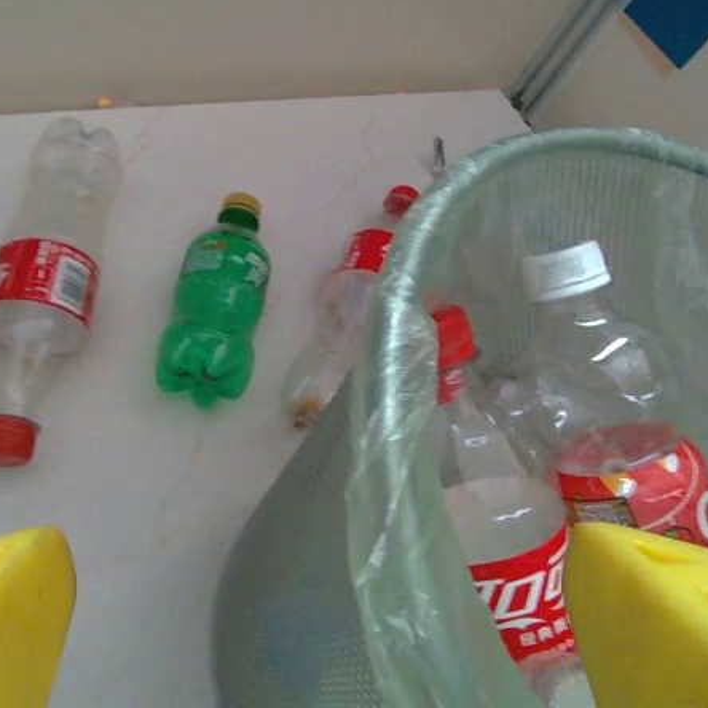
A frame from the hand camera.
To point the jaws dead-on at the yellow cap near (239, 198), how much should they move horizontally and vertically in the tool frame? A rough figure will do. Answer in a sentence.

Aligning the claw with the yellow cap near (239, 198) in the gripper frame takes 5 centimetres left and 5 centimetres down.

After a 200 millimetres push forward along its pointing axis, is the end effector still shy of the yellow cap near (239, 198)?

Yep.

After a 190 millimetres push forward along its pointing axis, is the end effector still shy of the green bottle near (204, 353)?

Yep.

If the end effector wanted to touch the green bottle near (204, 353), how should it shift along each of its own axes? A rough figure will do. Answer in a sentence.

In the end effector's own frame, reaching the green bottle near (204, 353) takes a move of 6 centimetres left, 11 centimetres down and 26 centimetres forward.

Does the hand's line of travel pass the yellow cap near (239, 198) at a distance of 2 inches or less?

Nope.

